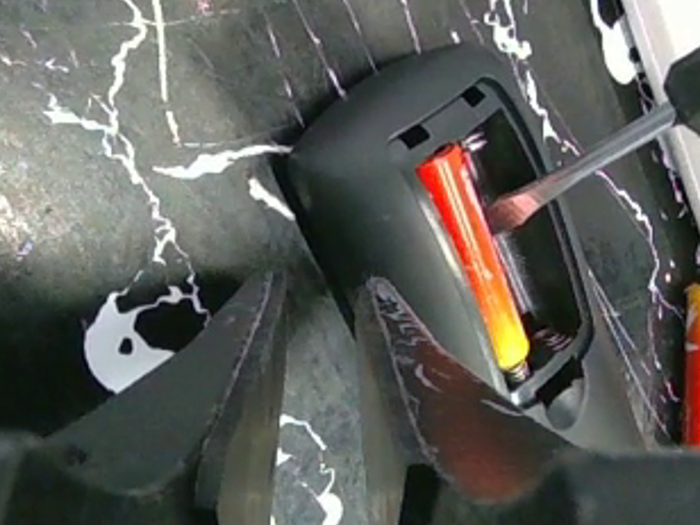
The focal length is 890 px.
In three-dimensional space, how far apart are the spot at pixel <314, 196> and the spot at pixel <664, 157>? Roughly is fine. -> around 4 inches
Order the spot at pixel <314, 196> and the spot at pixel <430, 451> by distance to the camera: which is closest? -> the spot at pixel <430, 451>
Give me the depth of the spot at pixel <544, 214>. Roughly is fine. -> around 6 inches
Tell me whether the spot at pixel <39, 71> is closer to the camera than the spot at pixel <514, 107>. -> yes
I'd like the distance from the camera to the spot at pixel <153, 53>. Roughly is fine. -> around 5 inches
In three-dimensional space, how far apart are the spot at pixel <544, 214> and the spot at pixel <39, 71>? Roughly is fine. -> around 4 inches
